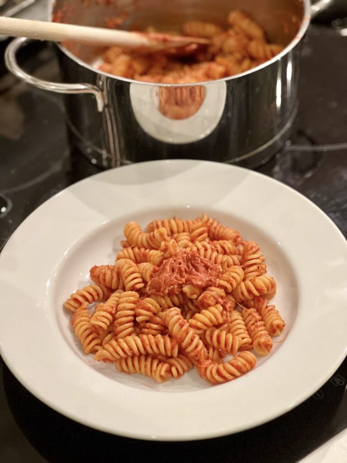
Q1. Would the spot at pixel (x=66, y=156) be farther from the viewpoint than the pasta at pixel (x=180, y=303)?
A1. Yep.

Q2. Can you tell how far the pot handle at pixel (x=46, y=83) is from the camera? I need it in inches.
A2. 27.5 in.

Q3. What's the range from the camera to the spot at pixel (x=217, y=36)? I need it in inches.
A3. 33.0 in.

Q4. Which one is closer to the lens, the spot at pixel (x=315, y=73) or the spot at pixel (x=100, y=313), in this image?
A4. The spot at pixel (x=100, y=313).

Q5. How far do you reckon the pasta at pixel (x=180, y=303) is from the pot handle at pixel (x=46, y=83)? I need it in inches.
A5. 8.5 in.

